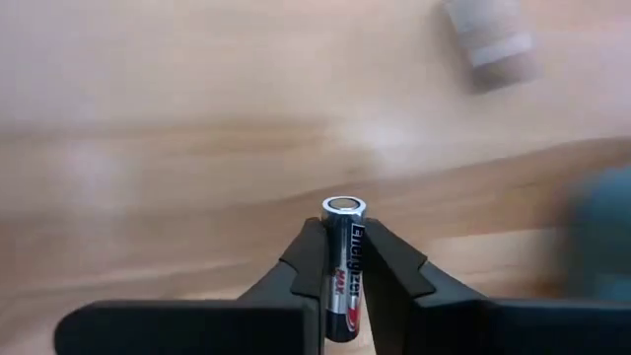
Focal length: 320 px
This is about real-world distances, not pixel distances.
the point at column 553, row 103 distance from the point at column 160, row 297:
19 centimeters
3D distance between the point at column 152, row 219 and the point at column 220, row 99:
5 centimeters
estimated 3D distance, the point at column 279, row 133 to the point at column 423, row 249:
9 centimeters
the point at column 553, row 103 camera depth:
15 centimeters
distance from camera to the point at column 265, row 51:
12 centimeters
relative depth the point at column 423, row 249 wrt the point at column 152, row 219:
3 centimeters
